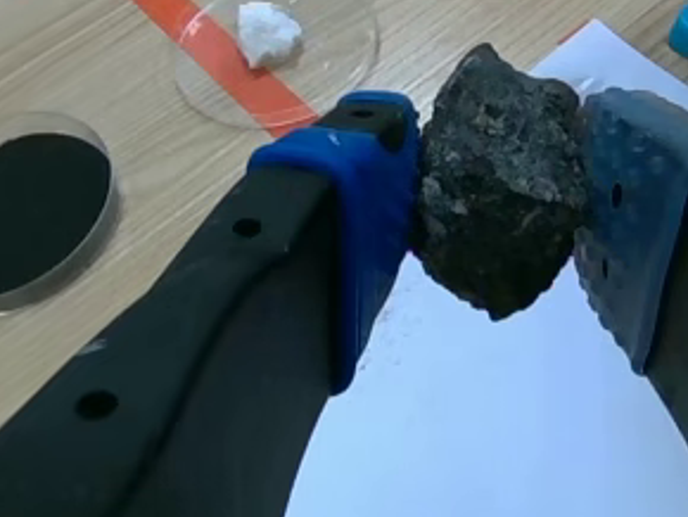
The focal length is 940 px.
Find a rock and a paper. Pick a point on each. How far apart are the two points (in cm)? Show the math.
Rock: pixel (501, 207), depth ≈ 13.8 cm
Paper: pixel (501, 508), depth ≈ 28.5 cm
Gap in the image plane ≈ 10.5 cm
Depth gap = 28.5 − 13.8 = 14.7 cm
Distance = √(gap in the image plane² + depth gap²) = √(10.5² + 14.7²) = 18.1 cm
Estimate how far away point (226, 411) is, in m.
0.086
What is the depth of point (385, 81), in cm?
40.0
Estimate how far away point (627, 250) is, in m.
0.132
